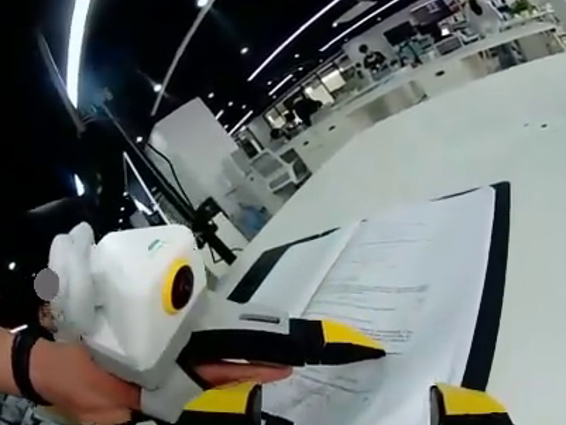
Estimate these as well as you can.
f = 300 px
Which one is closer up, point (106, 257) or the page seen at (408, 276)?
Point (106, 257)
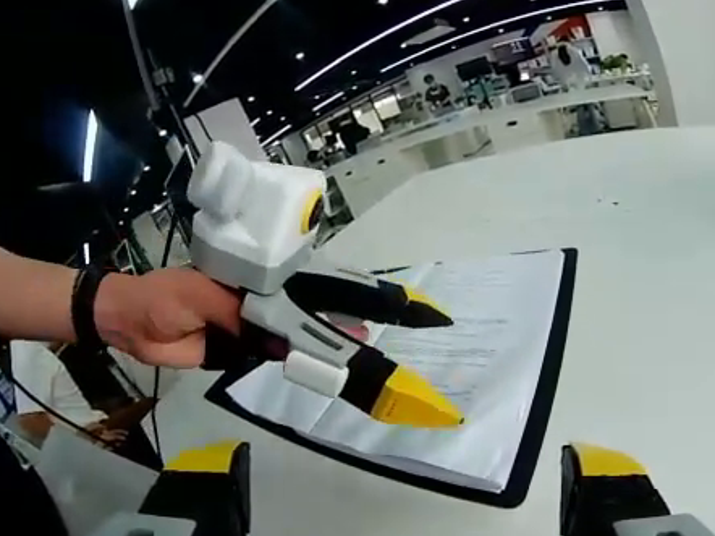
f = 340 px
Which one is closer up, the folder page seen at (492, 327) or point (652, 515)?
Point (652, 515)
